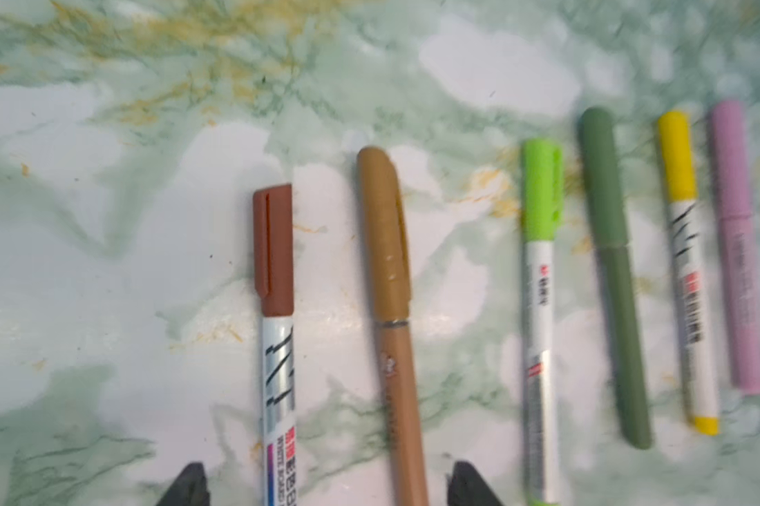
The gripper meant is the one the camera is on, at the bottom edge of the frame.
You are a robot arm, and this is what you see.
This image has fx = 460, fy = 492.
[request] What advance is still needed to bring the fingertips level with the reddish-brown-capped pen @ (278, 410)? Tell me briefly.
[reply] 4.9cm from the fingertips.
[request] Determine whether the gripper is lined up with the brown pen @ (399, 365) to a tolerance of 2cm. Write 1 for yes and 0 for no.
[reply] 0
[request] What depth does the camera see the brown pen @ (399, 365) at? Answer in a sentence.
[reply] The brown pen @ (399, 365) sits about 15.9cm away.
[request] Is the reddish-brown-capped pen @ (278, 410) positioned to the left or right of the gripper in this frame? Tell me briefly.
[reply] The reddish-brown-capped pen @ (278, 410)? left.
